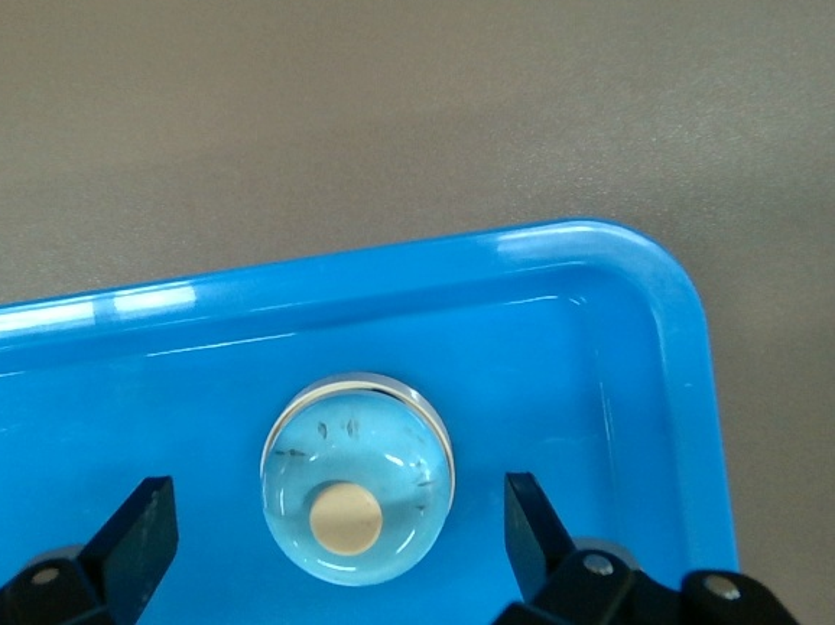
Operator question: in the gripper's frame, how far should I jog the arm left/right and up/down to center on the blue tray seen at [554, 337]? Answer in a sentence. Shift 7.1 cm right and 3.7 cm up.
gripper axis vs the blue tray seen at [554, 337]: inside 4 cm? no
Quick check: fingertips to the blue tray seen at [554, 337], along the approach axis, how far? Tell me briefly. 3.0 cm forward.
